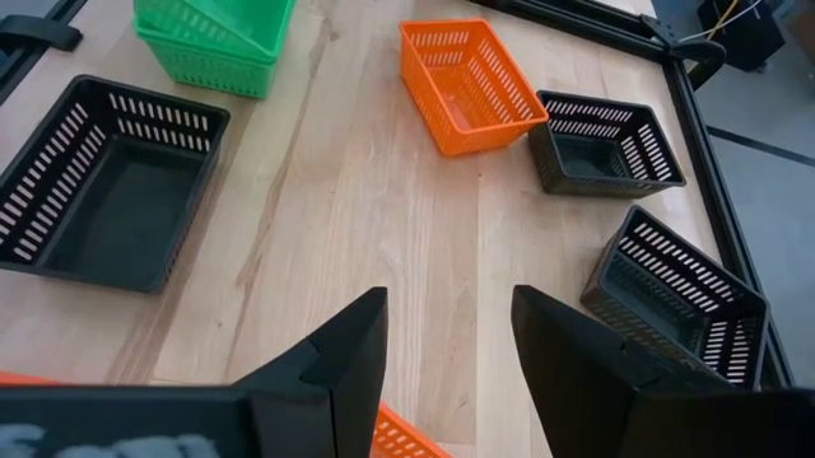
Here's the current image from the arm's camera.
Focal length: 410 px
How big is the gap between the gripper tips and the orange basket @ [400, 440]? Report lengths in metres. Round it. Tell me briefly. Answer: 0.20 meters, roughly.
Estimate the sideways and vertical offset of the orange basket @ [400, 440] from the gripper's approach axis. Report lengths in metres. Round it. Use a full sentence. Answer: It's 0.02 meters to the left and 0.16 meters down in the gripper's frame.
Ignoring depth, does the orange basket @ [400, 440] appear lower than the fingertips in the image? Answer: Yes.
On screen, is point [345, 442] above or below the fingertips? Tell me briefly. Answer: In the 2D image, point [345, 442] is below the fingertips.
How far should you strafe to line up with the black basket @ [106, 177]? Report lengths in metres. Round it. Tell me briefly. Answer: For the black basket @ [106, 177]: 0.25 meters to the left.
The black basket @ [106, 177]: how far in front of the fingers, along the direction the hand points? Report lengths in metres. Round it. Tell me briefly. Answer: I'd say 0.23 meters.
